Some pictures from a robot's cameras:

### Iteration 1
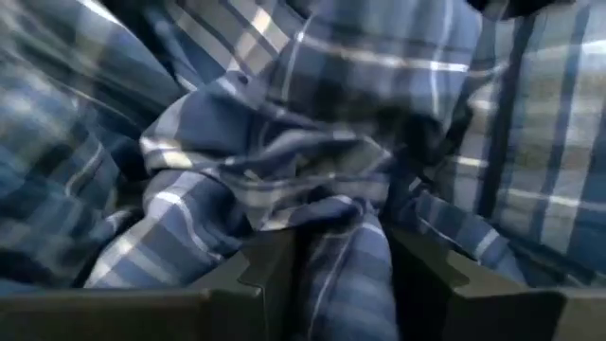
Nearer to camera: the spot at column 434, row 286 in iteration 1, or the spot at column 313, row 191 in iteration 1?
the spot at column 434, row 286 in iteration 1

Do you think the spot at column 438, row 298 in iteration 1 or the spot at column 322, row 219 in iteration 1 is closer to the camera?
the spot at column 438, row 298 in iteration 1


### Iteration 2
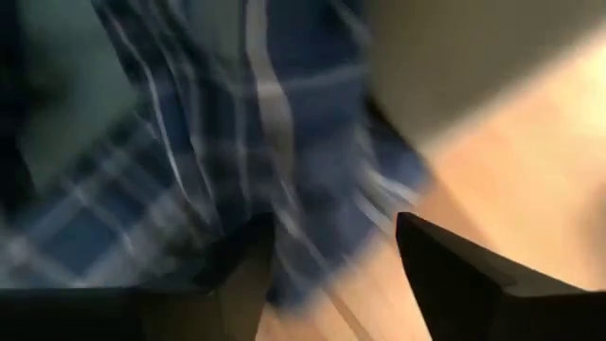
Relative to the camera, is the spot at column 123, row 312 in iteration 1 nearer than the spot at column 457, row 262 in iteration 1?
yes

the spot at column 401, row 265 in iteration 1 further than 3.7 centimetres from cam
yes

